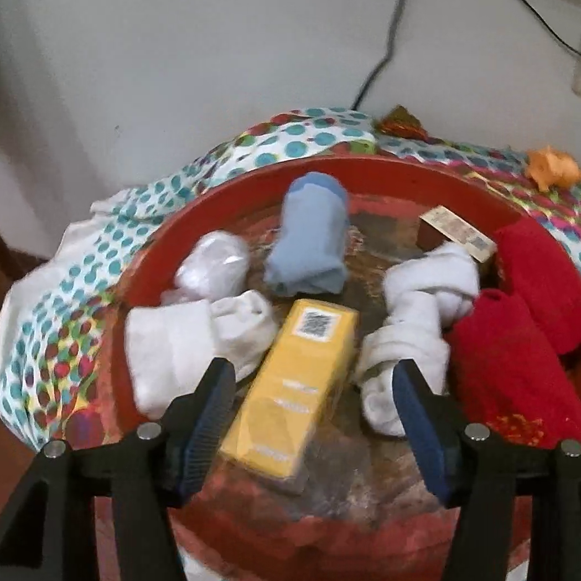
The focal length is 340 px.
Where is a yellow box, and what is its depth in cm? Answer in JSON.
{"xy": [304, 369], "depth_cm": 14.6}
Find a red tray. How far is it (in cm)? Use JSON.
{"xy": [366, 539], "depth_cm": 13.0}
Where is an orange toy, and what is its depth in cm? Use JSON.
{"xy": [550, 166], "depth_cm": 30.7}
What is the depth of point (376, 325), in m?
0.221
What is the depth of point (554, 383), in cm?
13.5
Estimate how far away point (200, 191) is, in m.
0.418
